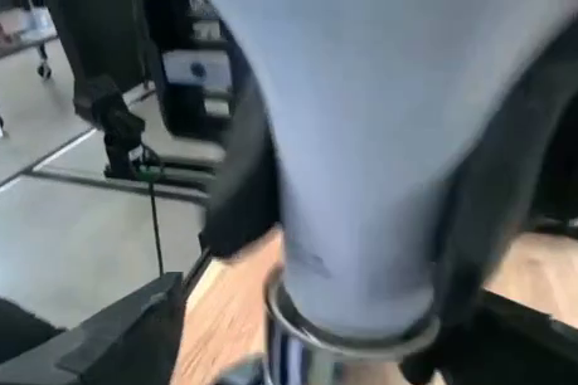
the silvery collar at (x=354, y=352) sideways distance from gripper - right by 9 millimetres
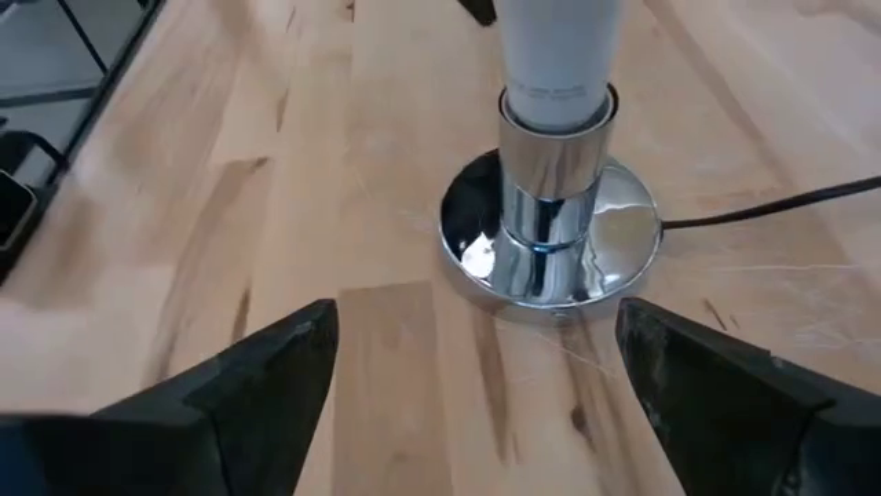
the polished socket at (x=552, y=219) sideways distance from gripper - right by 37 millimetres
